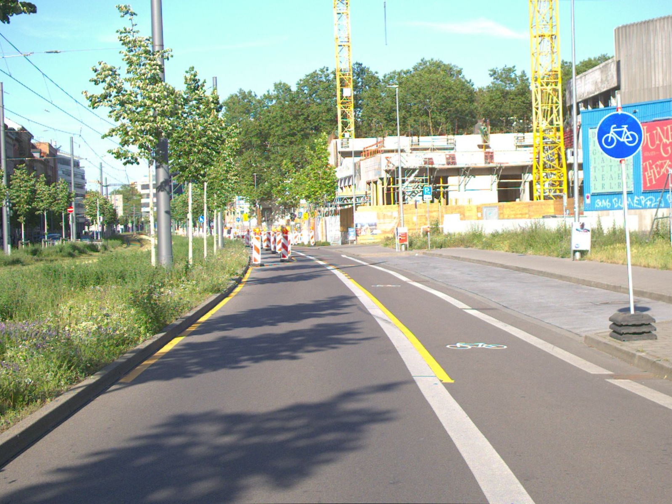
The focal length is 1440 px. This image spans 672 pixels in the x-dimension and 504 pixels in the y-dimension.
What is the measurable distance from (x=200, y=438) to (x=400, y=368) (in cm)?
546

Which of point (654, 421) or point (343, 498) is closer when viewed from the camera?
point (343, 498)

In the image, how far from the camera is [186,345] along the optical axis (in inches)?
717

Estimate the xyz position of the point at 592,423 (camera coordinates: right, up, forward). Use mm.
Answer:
(1994, -1320, 11154)

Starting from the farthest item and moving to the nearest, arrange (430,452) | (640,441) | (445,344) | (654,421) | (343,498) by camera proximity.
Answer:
(445,344) → (654,421) → (640,441) → (430,452) → (343,498)

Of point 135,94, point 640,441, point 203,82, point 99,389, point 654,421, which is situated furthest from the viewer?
point 203,82

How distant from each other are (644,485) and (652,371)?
22.8 ft

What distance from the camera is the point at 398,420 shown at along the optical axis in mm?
11256

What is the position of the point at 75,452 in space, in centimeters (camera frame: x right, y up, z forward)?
(-175, -134, 969)

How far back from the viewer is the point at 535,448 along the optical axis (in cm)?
992

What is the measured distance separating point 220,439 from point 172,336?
862 cm

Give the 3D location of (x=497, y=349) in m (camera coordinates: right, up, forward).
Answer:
(2.00, -1.20, 17.84)

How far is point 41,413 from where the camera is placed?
10871 millimetres

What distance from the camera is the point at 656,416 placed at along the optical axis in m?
11.5

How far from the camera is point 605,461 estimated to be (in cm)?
925

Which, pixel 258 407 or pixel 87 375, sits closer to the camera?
pixel 258 407

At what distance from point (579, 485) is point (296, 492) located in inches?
65.7

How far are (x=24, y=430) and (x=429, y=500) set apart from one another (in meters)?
3.29

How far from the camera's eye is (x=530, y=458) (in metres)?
9.43

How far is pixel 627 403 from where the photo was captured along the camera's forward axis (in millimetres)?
12391

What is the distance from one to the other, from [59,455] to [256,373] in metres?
5.35

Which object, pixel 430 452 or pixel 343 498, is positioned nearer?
pixel 343 498

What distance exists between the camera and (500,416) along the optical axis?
11514 millimetres
